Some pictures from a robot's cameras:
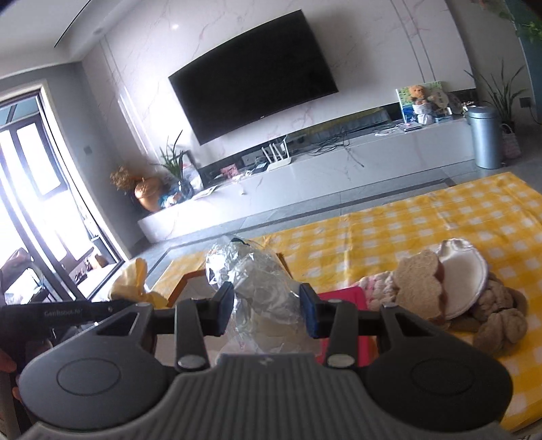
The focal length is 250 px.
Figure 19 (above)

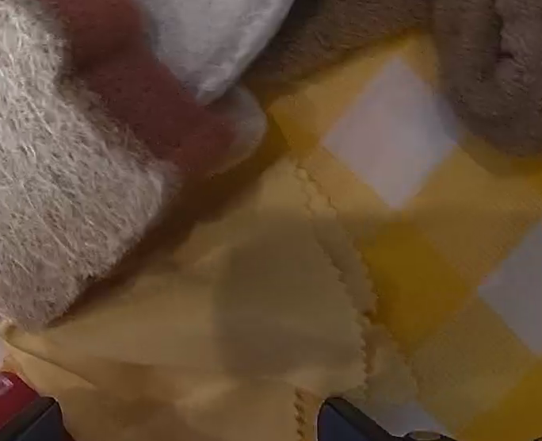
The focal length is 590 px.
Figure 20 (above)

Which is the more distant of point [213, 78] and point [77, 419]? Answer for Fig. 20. point [77, 419]
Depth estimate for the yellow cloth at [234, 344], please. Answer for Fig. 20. 0.5 feet
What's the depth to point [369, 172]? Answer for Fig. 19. 5.4 feet
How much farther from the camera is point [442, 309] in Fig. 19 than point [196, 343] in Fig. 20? 0.4 feet
